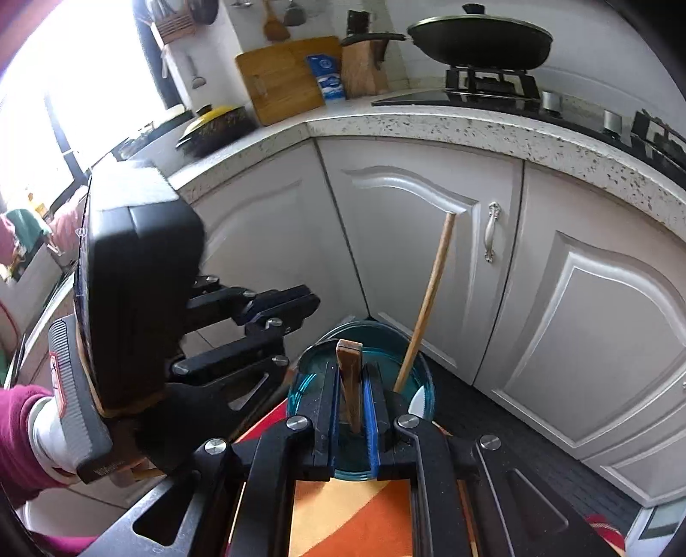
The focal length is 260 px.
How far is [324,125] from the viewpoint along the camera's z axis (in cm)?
42.7

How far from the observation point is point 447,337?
655 mm

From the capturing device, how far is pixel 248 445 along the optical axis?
7.1cm

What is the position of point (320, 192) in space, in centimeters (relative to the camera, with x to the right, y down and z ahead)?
(-6.2, -27.3, 60.5)

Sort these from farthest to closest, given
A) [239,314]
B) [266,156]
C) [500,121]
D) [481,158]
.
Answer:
[266,156]
[481,158]
[500,121]
[239,314]

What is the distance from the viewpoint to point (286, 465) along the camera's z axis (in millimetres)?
62

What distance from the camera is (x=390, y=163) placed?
0.413m

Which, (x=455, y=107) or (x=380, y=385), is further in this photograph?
(x=455, y=107)

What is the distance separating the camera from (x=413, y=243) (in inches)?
20.53

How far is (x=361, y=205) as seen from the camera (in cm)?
57.2

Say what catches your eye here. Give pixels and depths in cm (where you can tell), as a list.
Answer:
- flat wooden utensil (349, 376): 11.7 cm
- leaning chopstick (427, 308)

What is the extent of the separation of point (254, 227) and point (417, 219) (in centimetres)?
34.5

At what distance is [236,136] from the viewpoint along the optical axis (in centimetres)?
64.6

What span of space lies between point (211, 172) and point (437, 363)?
2.664 ft

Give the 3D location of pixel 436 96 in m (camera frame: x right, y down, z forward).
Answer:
(0.170, -0.388, 0.359)

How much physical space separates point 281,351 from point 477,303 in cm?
44.9

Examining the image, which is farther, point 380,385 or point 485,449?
point 380,385

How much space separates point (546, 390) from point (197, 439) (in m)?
0.630
